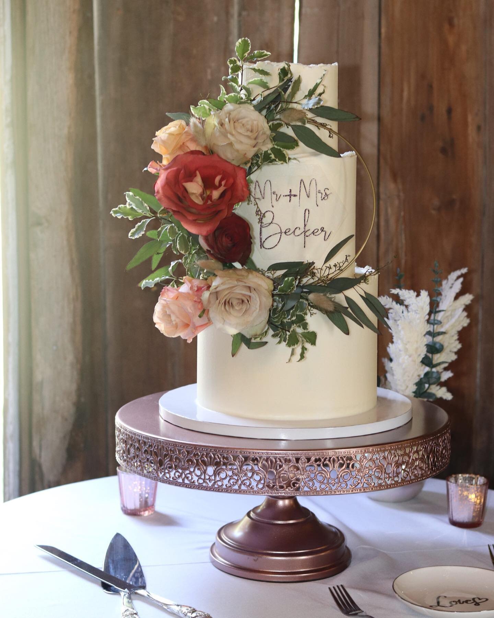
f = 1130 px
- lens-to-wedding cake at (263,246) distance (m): 1.29
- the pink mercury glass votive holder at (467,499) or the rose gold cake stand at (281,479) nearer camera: rose gold cake stand
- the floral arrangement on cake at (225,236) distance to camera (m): 1.24
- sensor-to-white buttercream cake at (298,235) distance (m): 1.29
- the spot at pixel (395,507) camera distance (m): 1.50
